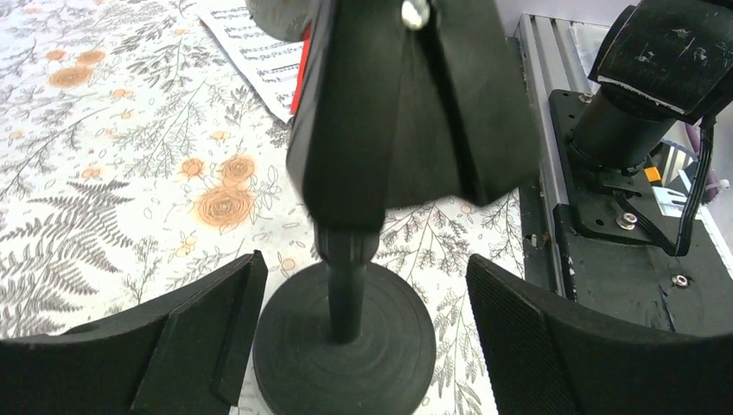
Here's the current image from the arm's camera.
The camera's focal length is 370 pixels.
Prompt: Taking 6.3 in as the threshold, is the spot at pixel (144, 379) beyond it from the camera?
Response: no

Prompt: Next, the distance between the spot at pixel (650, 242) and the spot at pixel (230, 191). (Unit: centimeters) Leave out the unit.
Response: 33.3

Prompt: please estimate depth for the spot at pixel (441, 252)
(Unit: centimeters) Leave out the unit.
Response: 27.7

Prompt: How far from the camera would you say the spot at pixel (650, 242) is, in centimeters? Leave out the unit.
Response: 28.2

